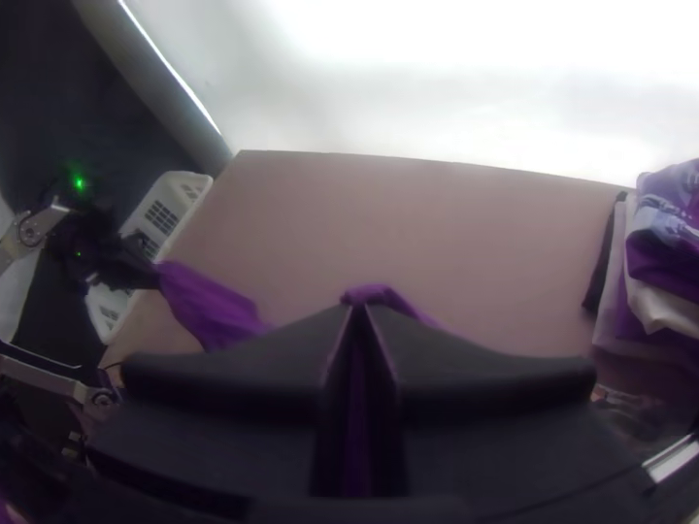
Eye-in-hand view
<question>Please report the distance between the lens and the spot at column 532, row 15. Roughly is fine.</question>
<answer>About 0.32 m.</answer>
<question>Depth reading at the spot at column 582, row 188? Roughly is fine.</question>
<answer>About 0.38 m.</answer>
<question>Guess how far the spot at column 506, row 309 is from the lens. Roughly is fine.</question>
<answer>About 0.36 m.</answer>
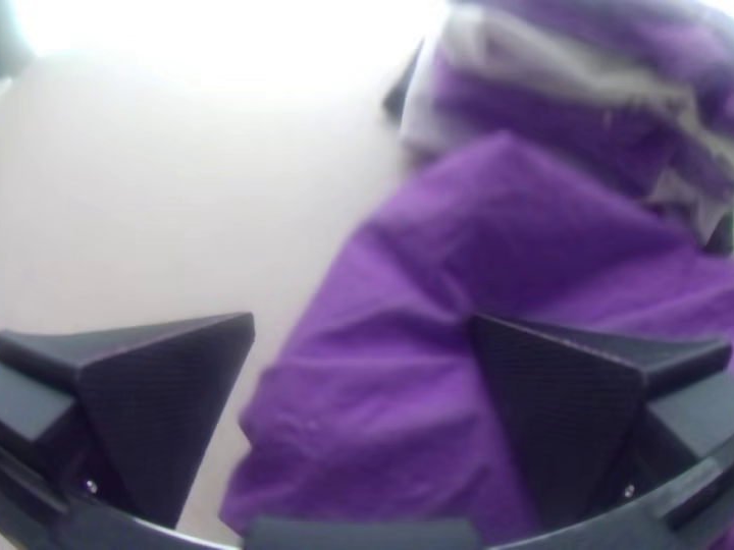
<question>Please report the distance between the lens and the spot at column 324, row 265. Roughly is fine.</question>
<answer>About 0.20 m.</answer>
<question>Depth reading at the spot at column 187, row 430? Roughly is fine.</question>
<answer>About 0.07 m.</answer>
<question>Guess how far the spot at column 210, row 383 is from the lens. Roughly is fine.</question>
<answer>About 0.08 m.</answer>
